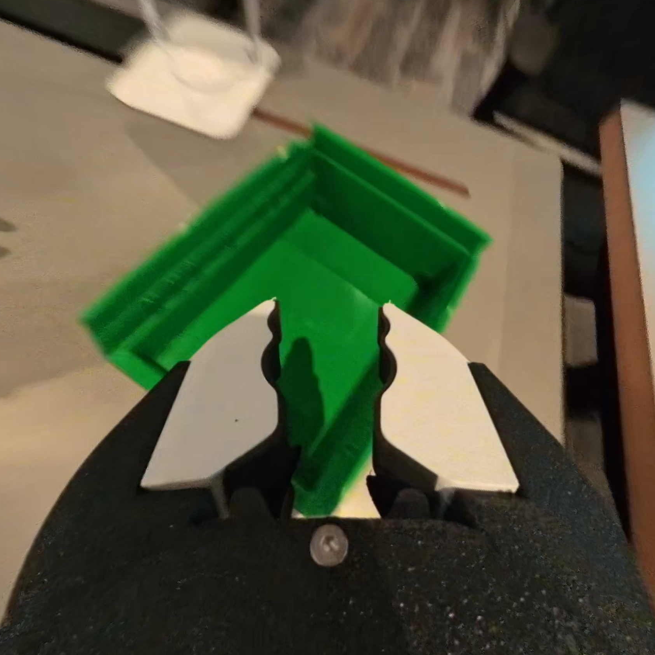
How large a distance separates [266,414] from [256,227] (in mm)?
287

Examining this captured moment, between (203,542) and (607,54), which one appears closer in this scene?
(203,542)

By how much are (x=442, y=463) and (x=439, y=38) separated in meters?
2.619

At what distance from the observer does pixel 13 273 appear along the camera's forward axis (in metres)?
0.319

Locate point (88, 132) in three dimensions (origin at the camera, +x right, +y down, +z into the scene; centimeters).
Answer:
(-30.1, -24.5, 39.8)

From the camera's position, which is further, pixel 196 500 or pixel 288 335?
pixel 288 335

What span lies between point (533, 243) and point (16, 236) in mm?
640

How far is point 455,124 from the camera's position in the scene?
0.526 m

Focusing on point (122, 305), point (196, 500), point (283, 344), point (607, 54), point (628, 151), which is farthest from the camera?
point (607, 54)

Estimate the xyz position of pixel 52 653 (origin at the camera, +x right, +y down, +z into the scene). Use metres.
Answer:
(-0.034, 0.040, 0.038)

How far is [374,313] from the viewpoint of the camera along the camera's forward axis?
366 mm

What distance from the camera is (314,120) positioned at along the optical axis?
473mm

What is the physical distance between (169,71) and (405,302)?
1.550 ft

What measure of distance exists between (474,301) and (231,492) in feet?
1.311

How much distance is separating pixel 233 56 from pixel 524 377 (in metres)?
0.619

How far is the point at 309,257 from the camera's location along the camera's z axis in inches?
14.99

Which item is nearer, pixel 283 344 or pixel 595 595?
pixel 595 595

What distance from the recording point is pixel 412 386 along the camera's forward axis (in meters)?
0.083

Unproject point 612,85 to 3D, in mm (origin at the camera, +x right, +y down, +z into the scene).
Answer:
(701, -596, 771)

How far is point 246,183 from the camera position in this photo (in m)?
0.279

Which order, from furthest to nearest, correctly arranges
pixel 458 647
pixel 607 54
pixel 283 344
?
1. pixel 607 54
2. pixel 283 344
3. pixel 458 647

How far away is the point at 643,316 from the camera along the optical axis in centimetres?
31.2

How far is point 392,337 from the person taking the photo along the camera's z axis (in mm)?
103
